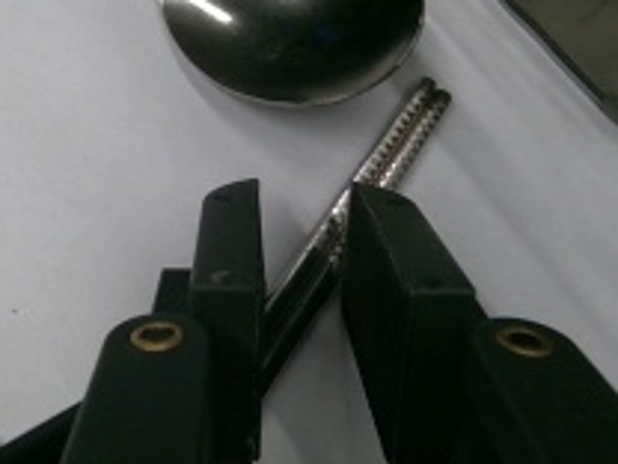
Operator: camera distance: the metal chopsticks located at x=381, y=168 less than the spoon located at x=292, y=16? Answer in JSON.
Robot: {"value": false}
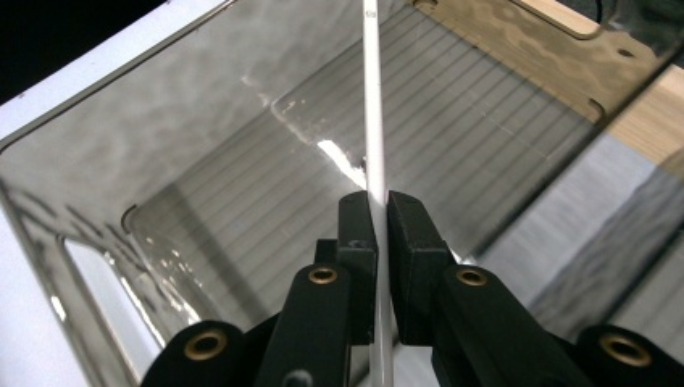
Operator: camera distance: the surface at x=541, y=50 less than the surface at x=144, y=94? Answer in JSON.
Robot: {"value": false}
